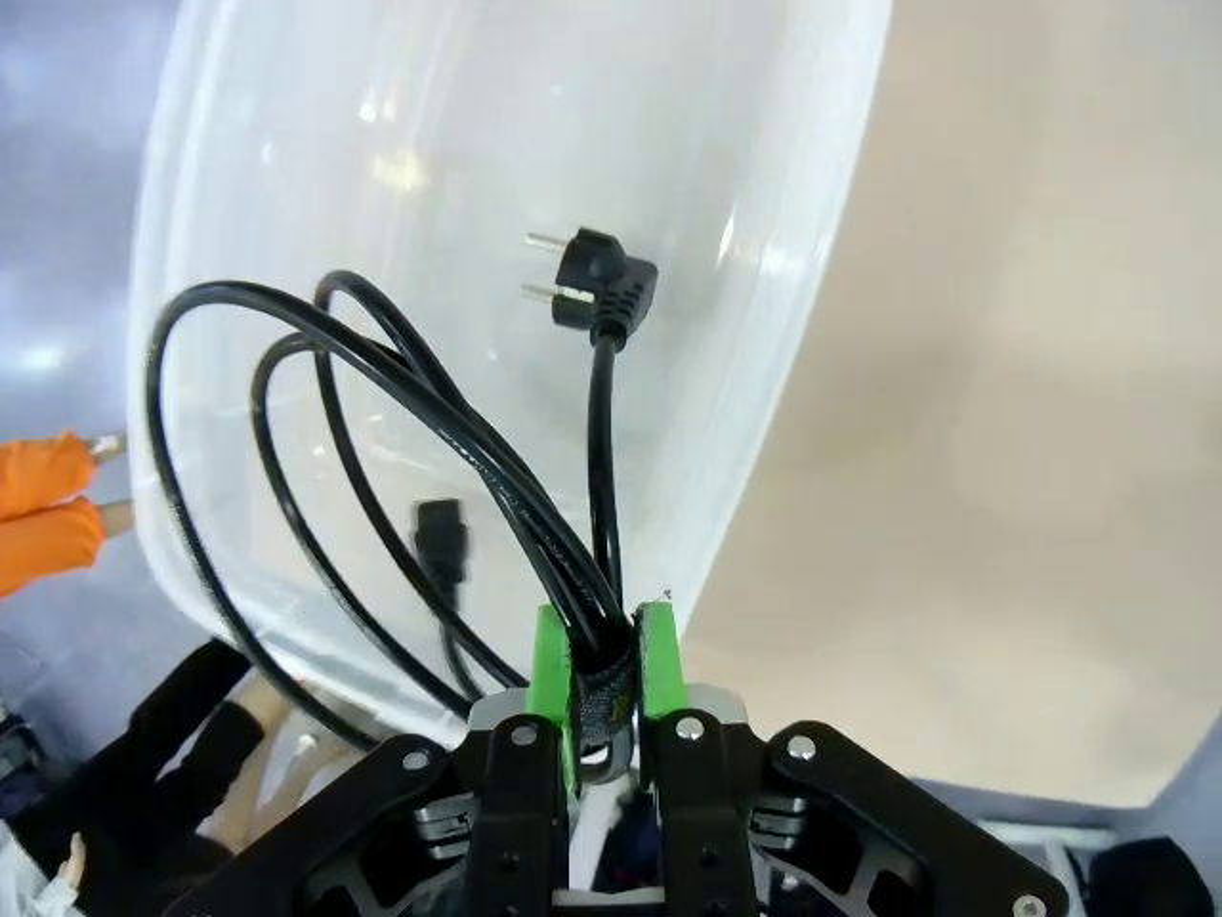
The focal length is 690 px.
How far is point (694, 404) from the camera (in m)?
0.288
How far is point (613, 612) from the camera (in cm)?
14.4
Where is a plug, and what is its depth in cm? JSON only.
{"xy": [600, 295], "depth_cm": 21.1}
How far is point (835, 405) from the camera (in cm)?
28.0
